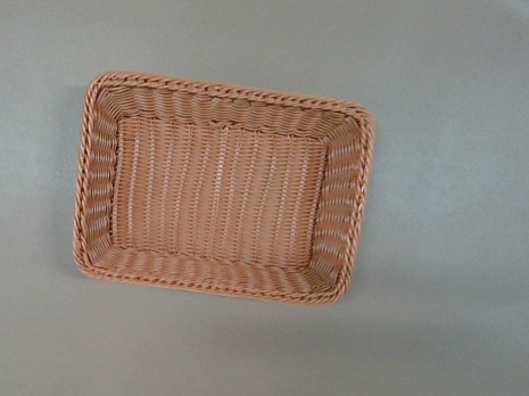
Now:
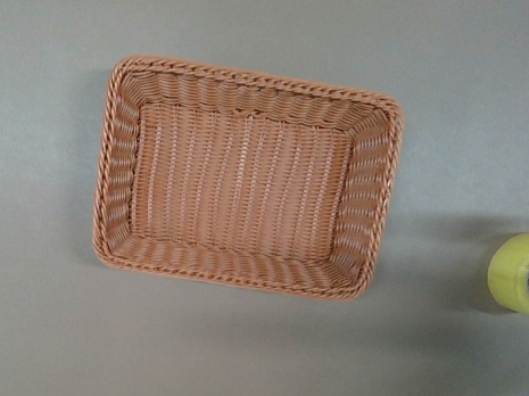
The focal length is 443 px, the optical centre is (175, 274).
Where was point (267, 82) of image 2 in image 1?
[239, 93]
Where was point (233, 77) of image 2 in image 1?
[206, 90]
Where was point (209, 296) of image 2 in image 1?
[192, 304]
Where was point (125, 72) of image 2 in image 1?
[100, 87]
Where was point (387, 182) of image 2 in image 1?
[360, 188]
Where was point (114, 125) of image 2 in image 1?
[91, 139]
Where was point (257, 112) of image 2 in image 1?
[232, 122]
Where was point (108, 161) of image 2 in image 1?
[86, 173]
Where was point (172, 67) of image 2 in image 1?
[146, 82]
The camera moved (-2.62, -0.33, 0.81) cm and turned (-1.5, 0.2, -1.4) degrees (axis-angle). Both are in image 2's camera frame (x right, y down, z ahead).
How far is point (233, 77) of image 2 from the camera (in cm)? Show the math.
In image 1: (206, 90)
Lens distortion: small
Without the rotation = (206, 90) rotated by (1.5, -0.2, 1.4) degrees = (209, 77)
Shift in x = 209 − 233 = -24 px
Pixels from centre = 209 − 175 = 34 px
Depth = (focal length × move right − pixels from centre × move ahead) / shift = (443 × (-2.62) − 34 × 0.81) / (-24) = (-1160.66 − 27.54) / (-24) = -1188.2 / (-24) = 49.5 cm
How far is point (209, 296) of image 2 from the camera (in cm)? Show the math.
In image 1: (192, 304)
Lens distortion: small
Without the rotation = (192, 304) rotated by (1.5, -0.2, 1.4) degrees = (190, 293)
Shift in x = 190 − 209 = -19 px
Pixels from centre = 190 − 175 = 15 px
Depth = (focal length × move right − pixels from centre × move ahead) / shift = (443 × (-2.62) − 15 × 0.81) / (-19) = (-1160.66 − 12.15) / (-19) = -1172.81 / (-19) = 61.7 cm
